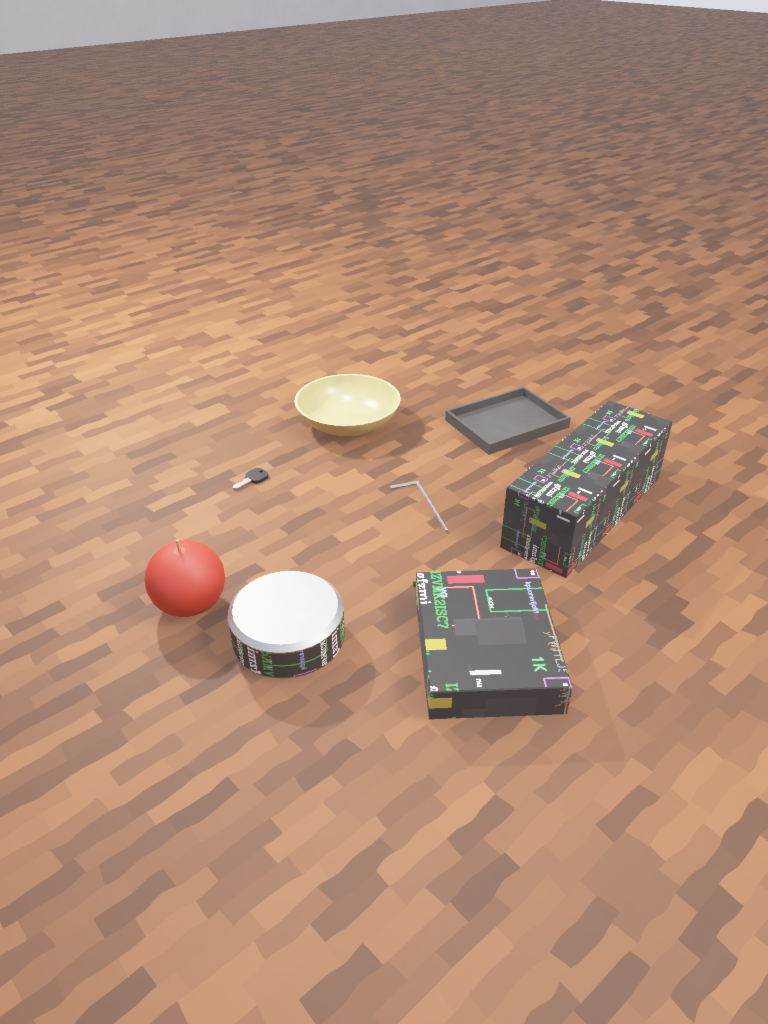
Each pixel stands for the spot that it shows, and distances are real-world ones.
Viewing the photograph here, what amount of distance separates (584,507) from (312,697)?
0.26 m

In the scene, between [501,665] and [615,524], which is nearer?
[501,665]

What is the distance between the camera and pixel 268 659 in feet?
1.82

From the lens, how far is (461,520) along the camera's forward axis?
2.359ft

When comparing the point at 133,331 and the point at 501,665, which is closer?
the point at 501,665

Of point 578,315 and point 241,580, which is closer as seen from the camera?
point 241,580

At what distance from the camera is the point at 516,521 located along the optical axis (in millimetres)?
660

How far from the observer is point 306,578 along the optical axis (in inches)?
23.83

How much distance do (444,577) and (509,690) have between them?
0.12 metres

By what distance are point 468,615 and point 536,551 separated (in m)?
0.11

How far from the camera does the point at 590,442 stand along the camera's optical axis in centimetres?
70.1

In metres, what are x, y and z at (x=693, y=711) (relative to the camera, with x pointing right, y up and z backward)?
(0.214, -0.138, -0.546)

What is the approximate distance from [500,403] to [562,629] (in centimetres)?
34.7

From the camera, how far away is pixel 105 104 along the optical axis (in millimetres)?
2299

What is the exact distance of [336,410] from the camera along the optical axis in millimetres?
871

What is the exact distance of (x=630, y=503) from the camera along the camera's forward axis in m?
0.72

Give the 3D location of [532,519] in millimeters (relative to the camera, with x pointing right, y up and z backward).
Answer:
(121, -6, -647)
